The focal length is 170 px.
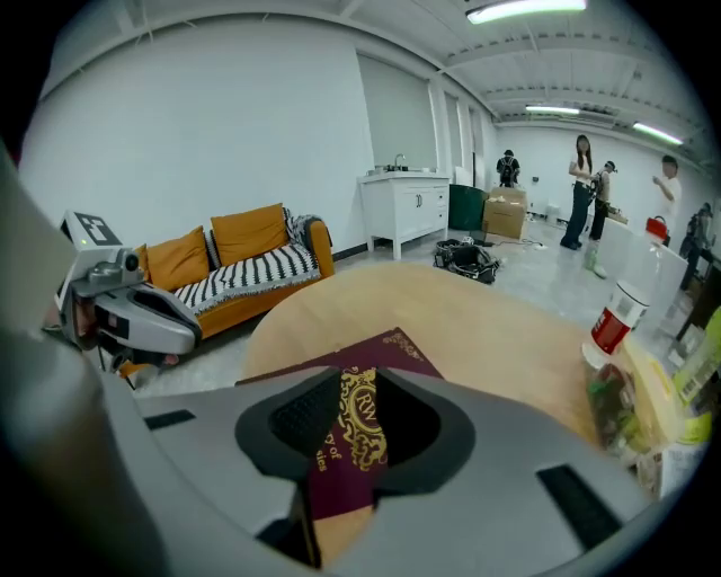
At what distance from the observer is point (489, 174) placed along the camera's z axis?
125.82 inches

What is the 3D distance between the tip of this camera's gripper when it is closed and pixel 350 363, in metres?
0.082

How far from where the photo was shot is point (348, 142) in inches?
54.11

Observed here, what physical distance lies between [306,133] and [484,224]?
2.096 m

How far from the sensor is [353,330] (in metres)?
0.291

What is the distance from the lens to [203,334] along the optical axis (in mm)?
716

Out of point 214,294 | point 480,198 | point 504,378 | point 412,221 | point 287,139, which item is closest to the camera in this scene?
point 504,378

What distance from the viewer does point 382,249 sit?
194.2cm

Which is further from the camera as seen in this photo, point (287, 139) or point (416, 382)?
point (287, 139)

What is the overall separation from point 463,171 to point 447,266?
299.7cm

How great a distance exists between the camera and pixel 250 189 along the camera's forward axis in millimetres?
1111

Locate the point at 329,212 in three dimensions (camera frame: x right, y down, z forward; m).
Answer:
(-0.280, -0.729, 1.568)

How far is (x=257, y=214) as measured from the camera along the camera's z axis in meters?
1.070

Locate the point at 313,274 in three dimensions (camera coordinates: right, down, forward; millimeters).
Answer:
(-256, -71, 956)

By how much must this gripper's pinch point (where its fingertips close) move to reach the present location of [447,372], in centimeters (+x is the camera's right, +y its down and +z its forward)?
(12.6, 6.1, 8.9)

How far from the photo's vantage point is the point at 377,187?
4.711ft

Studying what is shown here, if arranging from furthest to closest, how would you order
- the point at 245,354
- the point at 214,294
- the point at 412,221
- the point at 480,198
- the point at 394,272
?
the point at 480,198 → the point at 412,221 → the point at 214,294 → the point at 394,272 → the point at 245,354

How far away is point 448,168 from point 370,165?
179.2 cm

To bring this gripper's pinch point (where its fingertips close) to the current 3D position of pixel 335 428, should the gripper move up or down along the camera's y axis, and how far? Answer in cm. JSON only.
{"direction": "down", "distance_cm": 7.2}

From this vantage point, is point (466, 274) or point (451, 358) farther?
point (466, 274)

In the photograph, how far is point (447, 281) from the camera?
0.381m

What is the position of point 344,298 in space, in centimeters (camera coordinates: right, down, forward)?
(-3.2, 2.6, 38.3)

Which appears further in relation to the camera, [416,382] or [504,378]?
[504,378]

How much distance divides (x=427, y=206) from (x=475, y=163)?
3089mm

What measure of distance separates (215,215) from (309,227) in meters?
0.872

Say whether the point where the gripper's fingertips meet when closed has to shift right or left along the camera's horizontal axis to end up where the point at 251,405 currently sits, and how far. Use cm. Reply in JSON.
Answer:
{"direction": "left", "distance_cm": 3.8}

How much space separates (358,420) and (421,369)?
0.082 metres
